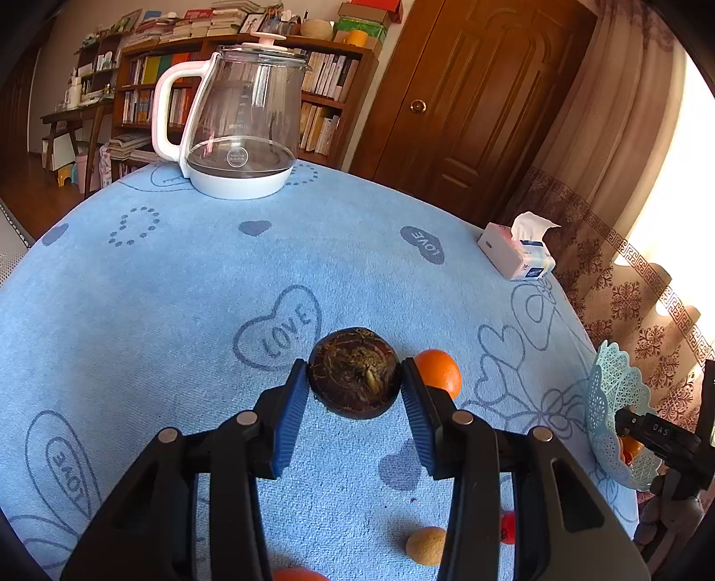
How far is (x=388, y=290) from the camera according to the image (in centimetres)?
25.8

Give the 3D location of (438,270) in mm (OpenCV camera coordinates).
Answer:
(98, -29, 312)

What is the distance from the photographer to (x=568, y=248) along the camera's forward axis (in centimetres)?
82.2

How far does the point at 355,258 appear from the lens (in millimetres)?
276

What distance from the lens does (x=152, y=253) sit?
0.19 meters

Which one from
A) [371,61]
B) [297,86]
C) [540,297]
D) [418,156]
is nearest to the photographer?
[297,86]

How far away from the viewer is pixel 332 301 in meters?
0.23

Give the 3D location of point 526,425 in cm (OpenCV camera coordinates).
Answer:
(15.4, 11.7, 19.0)

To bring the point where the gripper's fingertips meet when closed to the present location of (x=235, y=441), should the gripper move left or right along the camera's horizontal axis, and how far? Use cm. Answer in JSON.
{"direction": "left", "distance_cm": 3.2}

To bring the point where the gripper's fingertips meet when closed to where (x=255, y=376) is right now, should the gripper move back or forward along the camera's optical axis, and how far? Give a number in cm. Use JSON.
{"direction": "forward", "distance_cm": 3.0}

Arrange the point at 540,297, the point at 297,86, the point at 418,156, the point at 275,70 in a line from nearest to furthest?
the point at 275,70
the point at 297,86
the point at 540,297
the point at 418,156

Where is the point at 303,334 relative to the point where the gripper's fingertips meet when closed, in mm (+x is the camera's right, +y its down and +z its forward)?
(-37, -6, 65)

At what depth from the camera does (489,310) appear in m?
0.29

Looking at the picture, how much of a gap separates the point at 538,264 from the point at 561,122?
3.097 feet

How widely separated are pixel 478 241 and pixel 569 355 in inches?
9.19

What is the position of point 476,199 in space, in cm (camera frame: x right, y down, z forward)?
(61.5, -48.1, 123.5)

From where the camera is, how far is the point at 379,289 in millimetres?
256

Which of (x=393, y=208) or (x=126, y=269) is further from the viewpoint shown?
(x=393, y=208)

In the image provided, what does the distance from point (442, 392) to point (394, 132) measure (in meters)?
1.33

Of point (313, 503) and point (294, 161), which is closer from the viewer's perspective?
point (313, 503)

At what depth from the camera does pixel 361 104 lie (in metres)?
1.05

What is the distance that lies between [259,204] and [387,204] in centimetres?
19.5

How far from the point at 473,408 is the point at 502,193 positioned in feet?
4.37

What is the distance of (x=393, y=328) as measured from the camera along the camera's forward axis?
228 millimetres

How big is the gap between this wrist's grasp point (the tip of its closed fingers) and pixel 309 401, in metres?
0.05

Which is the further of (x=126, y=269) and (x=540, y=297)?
(x=540, y=297)

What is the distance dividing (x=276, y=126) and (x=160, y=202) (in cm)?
15.9
